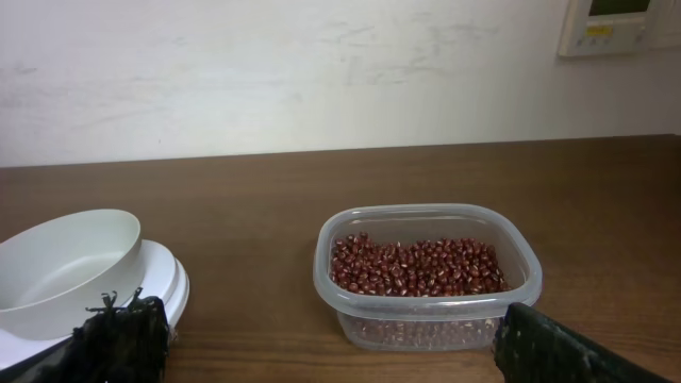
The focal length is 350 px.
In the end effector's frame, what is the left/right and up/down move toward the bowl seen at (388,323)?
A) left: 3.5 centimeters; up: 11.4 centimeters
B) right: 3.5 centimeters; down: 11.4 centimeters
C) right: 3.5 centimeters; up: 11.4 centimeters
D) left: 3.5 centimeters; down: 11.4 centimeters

B)

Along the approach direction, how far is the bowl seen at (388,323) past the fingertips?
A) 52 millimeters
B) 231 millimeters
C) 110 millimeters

C)

